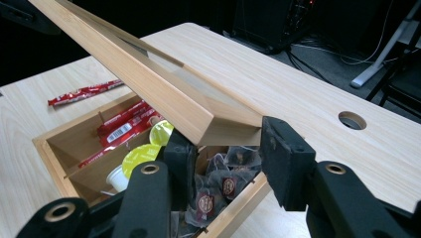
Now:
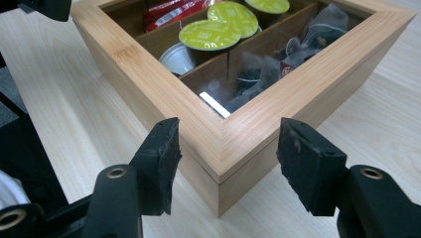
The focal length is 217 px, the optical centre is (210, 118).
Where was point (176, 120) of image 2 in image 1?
out of view
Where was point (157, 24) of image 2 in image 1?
[108, 140]
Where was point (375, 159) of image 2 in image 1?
out of view
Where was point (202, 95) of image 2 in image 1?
hidden
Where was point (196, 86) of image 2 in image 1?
hidden
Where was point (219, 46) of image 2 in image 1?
hidden
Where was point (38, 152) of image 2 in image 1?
out of view
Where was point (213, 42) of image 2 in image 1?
hidden
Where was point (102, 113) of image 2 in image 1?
hidden
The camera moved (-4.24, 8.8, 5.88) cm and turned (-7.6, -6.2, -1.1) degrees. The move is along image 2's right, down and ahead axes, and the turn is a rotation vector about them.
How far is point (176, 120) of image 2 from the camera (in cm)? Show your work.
Match in image 1: out of view, so can't triangulate
Estimated depth ~ 10.1 cm
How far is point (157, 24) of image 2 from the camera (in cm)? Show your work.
Match in image 1: (108, 140)
Lens distortion: small
Corrected for the turn = (108, 140) rotated by (7.6, 6.2, 1.1) degrees = (136, 109)
Disparity in y = 109 - 24 = 85 px
Pixels from centre = 109 - 118 = -9 px
Depth = (focal length * move down - pixels from centre * move ahead) / disparity = (217 * 8.8 - (-9) * 5.88) / 85 = (1909.6 - (-52.92)) / 85 = 1962.52 / 85 = 23.1 cm
